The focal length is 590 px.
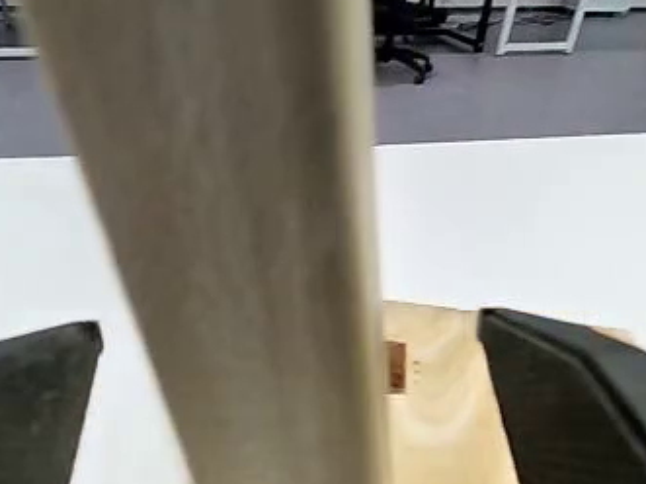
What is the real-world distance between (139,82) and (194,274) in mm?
18

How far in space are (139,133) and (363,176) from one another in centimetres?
2.1

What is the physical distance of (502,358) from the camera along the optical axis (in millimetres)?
91

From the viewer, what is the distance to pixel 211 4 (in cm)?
4.3

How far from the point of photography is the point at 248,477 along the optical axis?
0.227ft

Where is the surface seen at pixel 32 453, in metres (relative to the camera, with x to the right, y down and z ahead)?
(-0.038, 0.027, 0.071)

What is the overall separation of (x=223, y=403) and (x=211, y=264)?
19 millimetres

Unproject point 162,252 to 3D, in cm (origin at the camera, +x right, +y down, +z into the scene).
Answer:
(-1.5, 0.1, 5.4)

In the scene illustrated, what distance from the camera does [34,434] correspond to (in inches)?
2.83

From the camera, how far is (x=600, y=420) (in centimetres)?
6.7

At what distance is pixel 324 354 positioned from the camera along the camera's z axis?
62 millimetres

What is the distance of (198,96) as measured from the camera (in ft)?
0.150

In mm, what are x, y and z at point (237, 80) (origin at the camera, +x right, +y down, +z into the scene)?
(-7, -12, 45)

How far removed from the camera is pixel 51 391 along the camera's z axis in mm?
78

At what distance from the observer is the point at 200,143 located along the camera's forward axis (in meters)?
0.048
